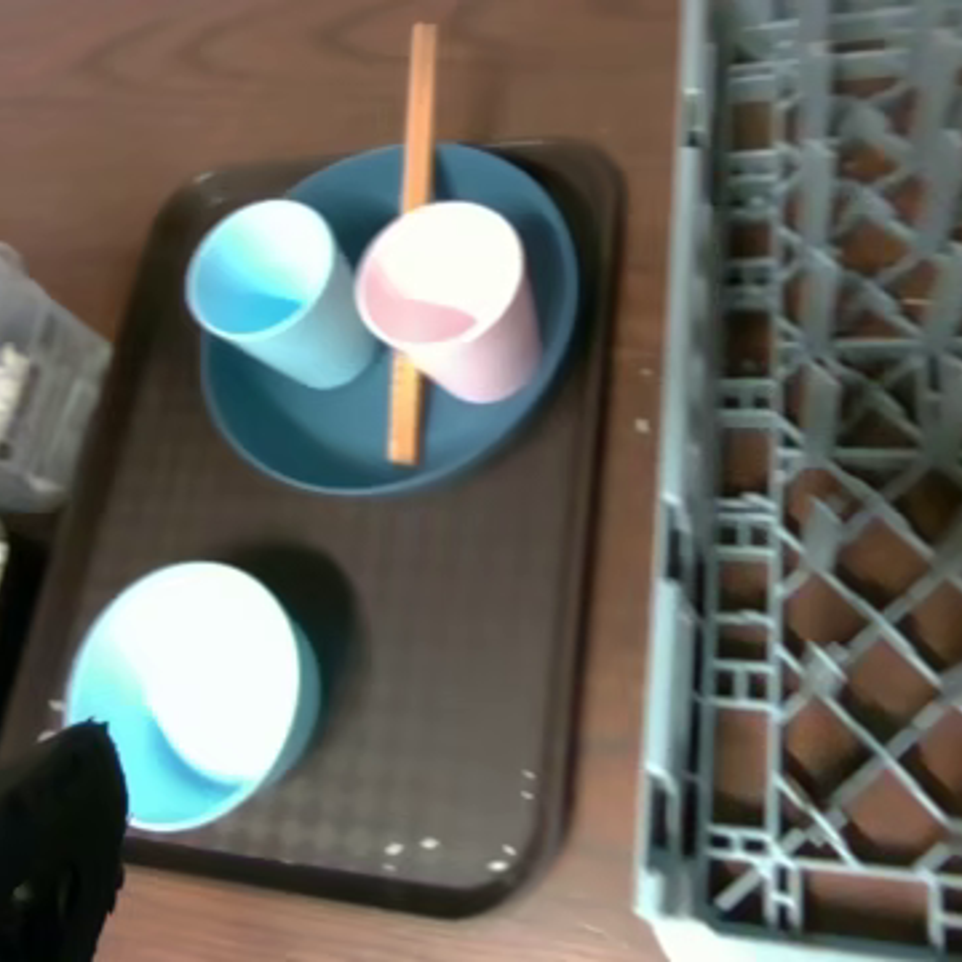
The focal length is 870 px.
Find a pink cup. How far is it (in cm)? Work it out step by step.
Position in the image: (444, 284)
Endpoints: (383, 232), (539, 355)
Span in pixels = √((539 - 383)² + (355 - 232)²) = 199 px
Actual span ≈ 9.3 cm
Distance from the camera = focal length × actual span / span in pixels = 870 × 9.3 / 199 = 40.7 cm
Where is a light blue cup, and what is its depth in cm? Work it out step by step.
Position in the image: (265, 271)
Endpoints: (233, 215), (320, 390)
Span in pixels = √((320 - 233)² + (390 - 215)²) = 195 px
Actual span ≈ 9.7 cm
Distance from the camera = focal length × actual span / span in pixels = 870 × 9.7 / 195 = 43.3 cm
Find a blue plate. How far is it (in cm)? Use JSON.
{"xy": [308, 431], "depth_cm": 47.5}
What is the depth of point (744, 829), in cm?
34.9
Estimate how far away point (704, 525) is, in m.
0.36
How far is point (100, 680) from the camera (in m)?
0.42
